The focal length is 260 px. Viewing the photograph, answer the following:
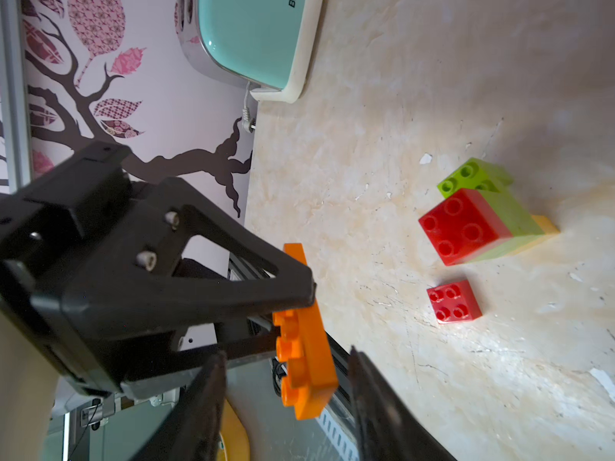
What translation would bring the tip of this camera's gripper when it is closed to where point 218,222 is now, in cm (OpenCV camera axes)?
(-3.2, -5.1, 1.6)

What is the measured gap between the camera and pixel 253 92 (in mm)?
528

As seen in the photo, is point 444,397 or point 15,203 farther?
point 444,397

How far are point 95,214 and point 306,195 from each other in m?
0.38

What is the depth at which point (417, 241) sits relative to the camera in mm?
297

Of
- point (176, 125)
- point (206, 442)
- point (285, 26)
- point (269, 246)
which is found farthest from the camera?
point (176, 125)

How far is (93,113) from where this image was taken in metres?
0.48

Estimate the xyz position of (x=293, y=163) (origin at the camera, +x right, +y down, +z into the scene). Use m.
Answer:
(-0.030, -0.120, 0.488)

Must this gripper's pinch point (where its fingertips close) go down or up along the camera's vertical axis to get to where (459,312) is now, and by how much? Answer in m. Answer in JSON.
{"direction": "down", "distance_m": 0.021}

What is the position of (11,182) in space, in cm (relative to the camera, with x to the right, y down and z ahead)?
(-54.2, -8.2, 42.3)

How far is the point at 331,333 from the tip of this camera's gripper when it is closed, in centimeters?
33.2

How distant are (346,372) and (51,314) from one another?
0.38m

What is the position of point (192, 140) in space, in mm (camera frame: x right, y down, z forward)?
(-284, -207, 604)

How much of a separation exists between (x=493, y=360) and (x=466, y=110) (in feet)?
0.70

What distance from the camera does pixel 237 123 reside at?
2.143ft

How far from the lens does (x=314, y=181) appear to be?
43.6cm

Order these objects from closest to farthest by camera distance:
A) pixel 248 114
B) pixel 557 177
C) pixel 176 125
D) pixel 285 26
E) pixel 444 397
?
pixel 557 177 < pixel 444 397 < pixel 285 26 < pixel 176 125 < pixel 248 114

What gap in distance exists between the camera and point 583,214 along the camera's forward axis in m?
0.20

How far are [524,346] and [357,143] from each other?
263 millimetres

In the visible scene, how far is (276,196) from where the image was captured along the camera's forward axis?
0.54 m

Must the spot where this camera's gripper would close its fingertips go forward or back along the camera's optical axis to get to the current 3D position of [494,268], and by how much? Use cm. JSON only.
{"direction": "forward", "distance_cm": 14.6}

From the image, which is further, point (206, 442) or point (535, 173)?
point (535, 173)

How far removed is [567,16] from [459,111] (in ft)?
0.27

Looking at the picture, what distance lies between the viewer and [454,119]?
0.867 feet

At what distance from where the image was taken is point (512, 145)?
230 millimetres

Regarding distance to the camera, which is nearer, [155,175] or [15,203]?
[15,203]

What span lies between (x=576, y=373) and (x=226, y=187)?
0.67 meters
